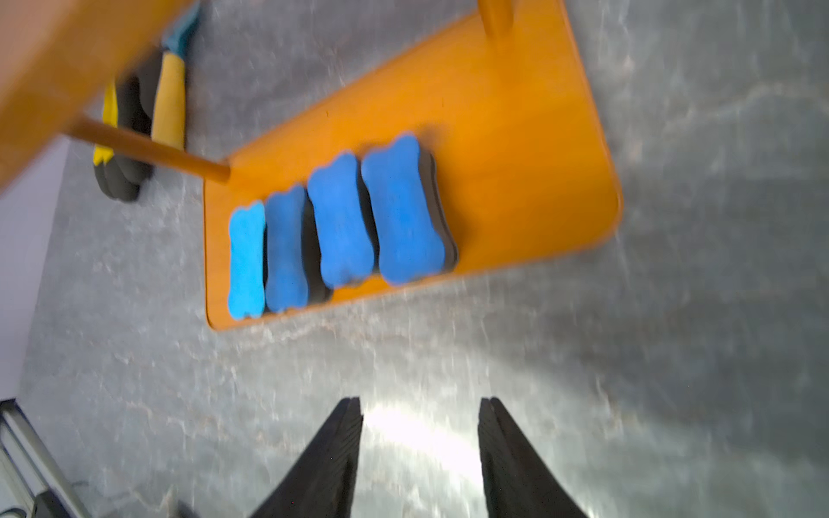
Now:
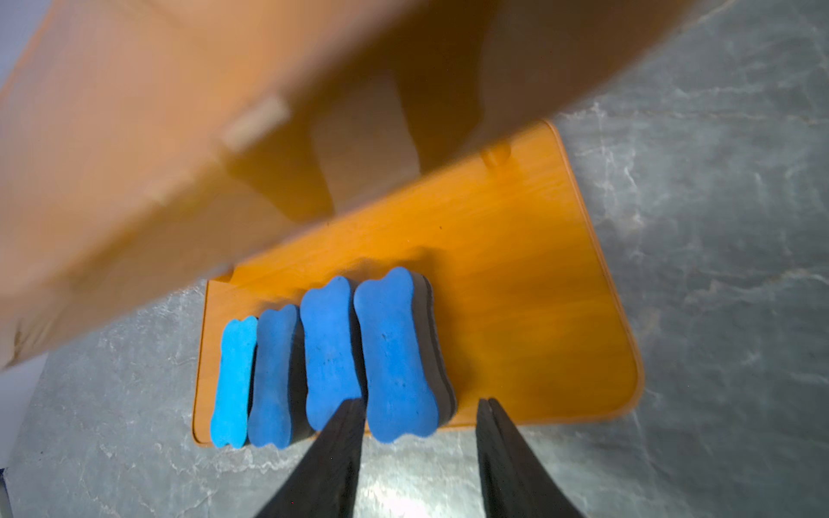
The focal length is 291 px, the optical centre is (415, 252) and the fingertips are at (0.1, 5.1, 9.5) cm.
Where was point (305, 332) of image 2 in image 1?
[314, 206]
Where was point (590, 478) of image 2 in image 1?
[576, 287]
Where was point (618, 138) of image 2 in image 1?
out of view
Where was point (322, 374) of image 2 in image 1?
[334, 239]
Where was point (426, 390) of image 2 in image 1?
[434, 236]
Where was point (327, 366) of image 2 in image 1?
[338, 231]
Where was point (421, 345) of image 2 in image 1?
[428, 201]
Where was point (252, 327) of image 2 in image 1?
[260, 211]
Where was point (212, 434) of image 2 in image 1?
[231, 310]
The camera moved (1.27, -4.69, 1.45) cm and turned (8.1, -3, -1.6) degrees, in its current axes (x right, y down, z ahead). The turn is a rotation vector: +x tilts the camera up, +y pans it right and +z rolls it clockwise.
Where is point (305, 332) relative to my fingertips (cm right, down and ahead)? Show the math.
Same point in image 1: (314, 206)
Lens distortion: small, but non-square pixels can throw off triangulation
Estimated depth ≈ 15.9 cm
Right of the camera ≈ -6.1 cm
Down from the camera ≈ 4.1 cm
From the fingertips = (right, down, depth) − fingertips = (-6.1, 4.1, 15.9) − (0.1, 5.1, 9.5) = (-6.2, -1.0, 6.4) cm
Between the fingers? no
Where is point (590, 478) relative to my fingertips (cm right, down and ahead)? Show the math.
Same point in image 1: (576, 287)
Lens distortion: small, but non-square pixels can throw off triangulation
Estimated depth ≈ 11.4 cm
Right of the camera ≈ 6.8 cm
Down from the camera ≈ 8.3 cm
From the fingertips = (right, down, depth) − fingertips = (6.8, 8.3, 11.4) − (0.1, 5.1, 9.5) = (6.7, 3.2, 1.9) cm
Between the fingers? no
